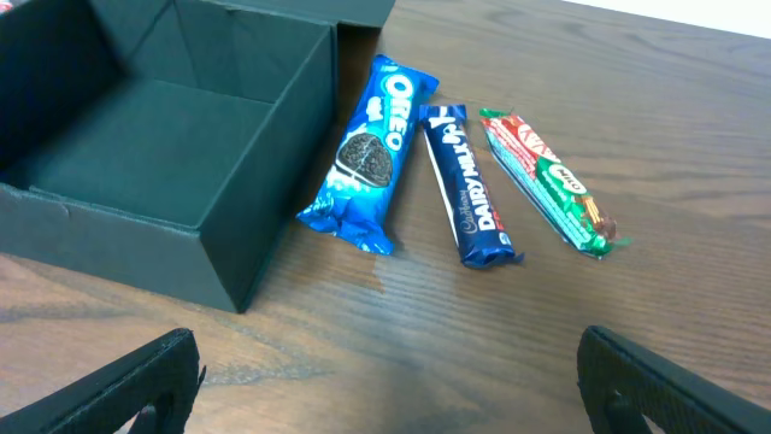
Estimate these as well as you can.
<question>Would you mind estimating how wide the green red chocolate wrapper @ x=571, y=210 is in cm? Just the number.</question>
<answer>3.2</answer>
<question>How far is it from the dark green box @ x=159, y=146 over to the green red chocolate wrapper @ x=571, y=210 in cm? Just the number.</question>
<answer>29.5</answer>
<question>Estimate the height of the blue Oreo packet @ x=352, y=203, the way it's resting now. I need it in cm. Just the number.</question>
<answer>4.3</answer>
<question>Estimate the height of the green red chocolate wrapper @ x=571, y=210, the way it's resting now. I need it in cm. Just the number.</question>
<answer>2.7</answer>
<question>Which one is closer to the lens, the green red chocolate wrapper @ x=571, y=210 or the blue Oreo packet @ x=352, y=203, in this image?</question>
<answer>blue Oreo packet</answer>
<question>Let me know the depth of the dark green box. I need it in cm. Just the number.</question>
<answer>28.8</answer>
